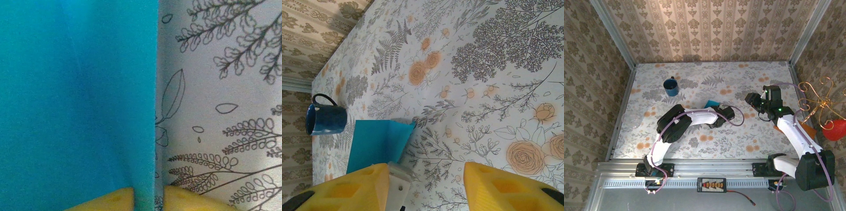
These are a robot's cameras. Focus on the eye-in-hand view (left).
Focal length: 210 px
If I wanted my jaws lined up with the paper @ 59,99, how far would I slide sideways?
My estimate is 1.6 inches to the left.
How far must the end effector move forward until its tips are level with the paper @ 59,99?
0.8 inches or so.
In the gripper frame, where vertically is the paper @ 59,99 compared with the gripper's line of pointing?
Offset is 1.6 inches up.
